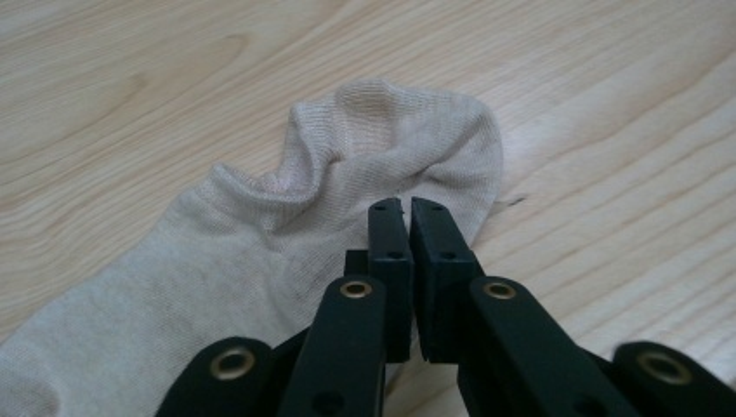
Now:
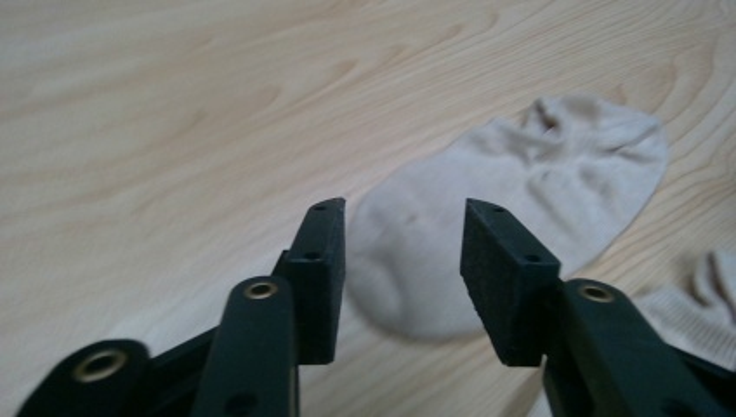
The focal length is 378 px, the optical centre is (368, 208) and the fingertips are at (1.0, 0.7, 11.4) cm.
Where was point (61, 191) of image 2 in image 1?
out of view
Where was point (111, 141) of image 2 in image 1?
[23, 124]
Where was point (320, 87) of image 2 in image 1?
[304, 31]
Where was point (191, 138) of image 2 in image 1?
[128, 114]
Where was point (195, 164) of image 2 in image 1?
[131, 153]
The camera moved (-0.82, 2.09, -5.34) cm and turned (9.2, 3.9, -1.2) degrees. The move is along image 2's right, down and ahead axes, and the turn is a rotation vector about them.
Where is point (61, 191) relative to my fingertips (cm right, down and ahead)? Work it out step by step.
Match in image 1: out of view, so can't triangulate
Depth ~ 16.8 cm
Right of the camera ~ -13.8 cm
Down from the camera ~ -0.8 cm
From the fingertips = (right, down, depth) - fingertips = (-13.8, -0.8, 16.8) - (1.0, 0.7, 11.4) = (-14.8, -1.5, 5.4) cm
Would the fingertips close on that exact spot? no
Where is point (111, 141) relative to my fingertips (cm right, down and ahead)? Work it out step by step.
Match in image 1: (23, 124)
Lens distortion: small
With the camera's turn undone = (23, 124) rotated by (-9.2, -3.9, 1.2) degrees = (-16, 175)
Shift in x = -16 - 111 = -127 px
Pixels from centre = -16 - 368 = -384 px
Depth = (focal length * move right - pixels from centre * move ahead) / shift = (378 * (-0.82) - (-384) * (-5.34)) / (-127) = (-309.96 - 2050.56) / (-127) = -2360.52 / (-127) = 18.6 cm
Right of the camera ~ -12.8 cm
Down from the camera ~ -3.3 cm
From the fingertips = (right, down, depth) - fingertips = (-12.8, -3.3, 18.6) - (1.0, 0.7, 11.4) = (-13.8, -4.0, 7.2) cm
Would the fingertips close on that exact spot? no
